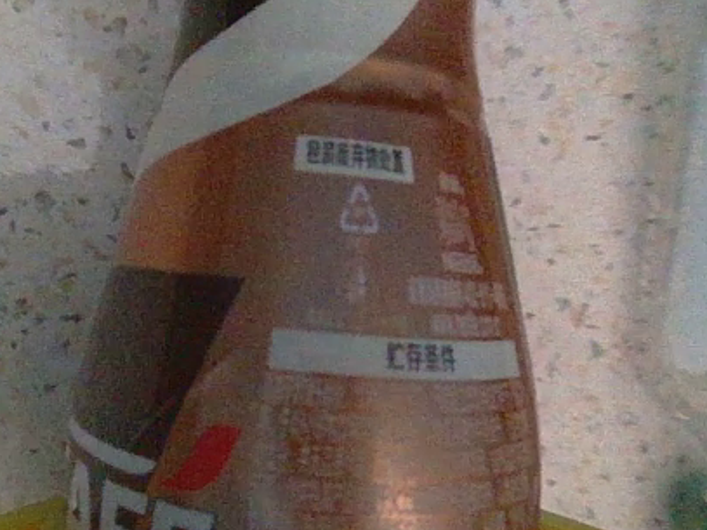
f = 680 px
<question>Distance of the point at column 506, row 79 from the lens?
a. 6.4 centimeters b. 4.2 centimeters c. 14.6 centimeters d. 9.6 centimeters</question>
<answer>c</answer>
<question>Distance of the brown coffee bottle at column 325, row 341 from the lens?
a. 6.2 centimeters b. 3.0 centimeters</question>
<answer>a</answer>
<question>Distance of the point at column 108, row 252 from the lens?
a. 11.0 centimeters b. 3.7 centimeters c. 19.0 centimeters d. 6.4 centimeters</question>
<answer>a</answer>
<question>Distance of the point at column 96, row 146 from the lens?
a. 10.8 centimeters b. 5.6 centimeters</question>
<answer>a</answer>
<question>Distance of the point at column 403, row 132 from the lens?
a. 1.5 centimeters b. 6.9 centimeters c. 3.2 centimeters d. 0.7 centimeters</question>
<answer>b</answer>
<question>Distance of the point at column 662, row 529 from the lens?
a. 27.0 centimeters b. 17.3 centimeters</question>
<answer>b</answer>
